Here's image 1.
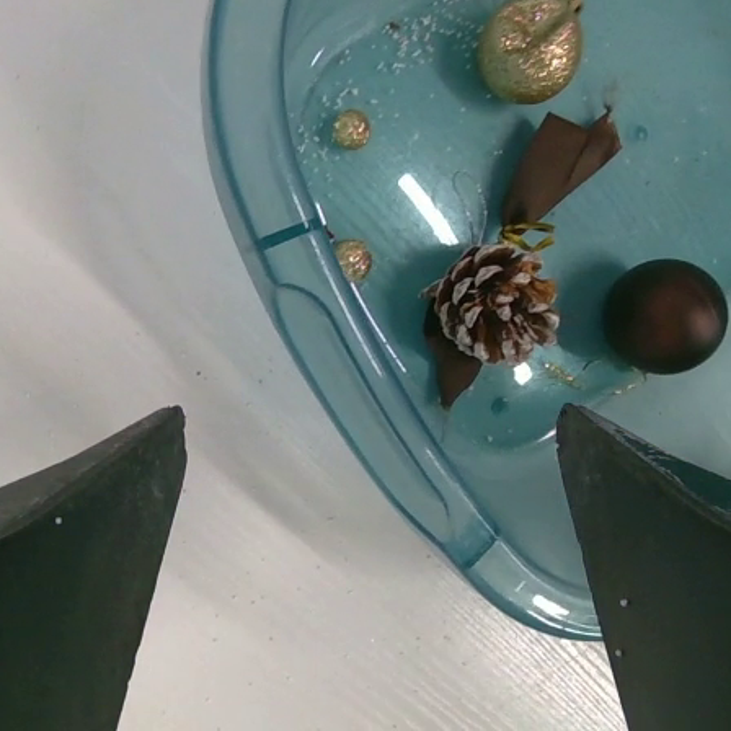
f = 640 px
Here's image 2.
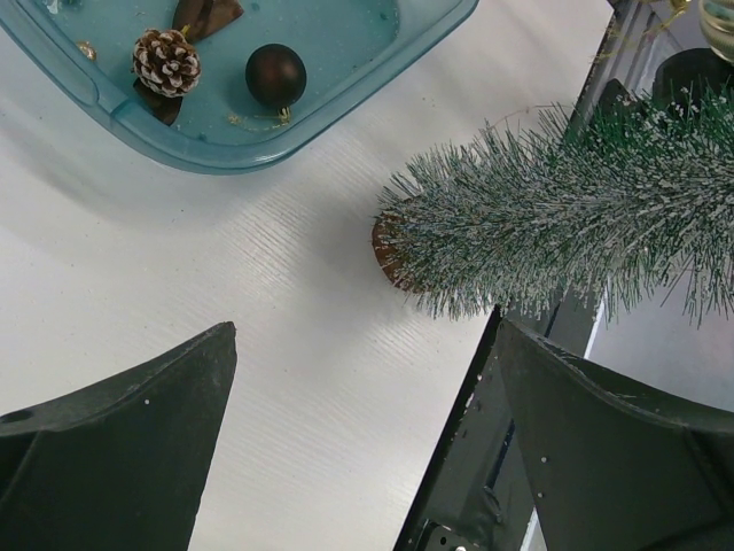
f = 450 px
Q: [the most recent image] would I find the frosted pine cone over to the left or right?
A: left
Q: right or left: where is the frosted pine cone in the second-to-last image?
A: right
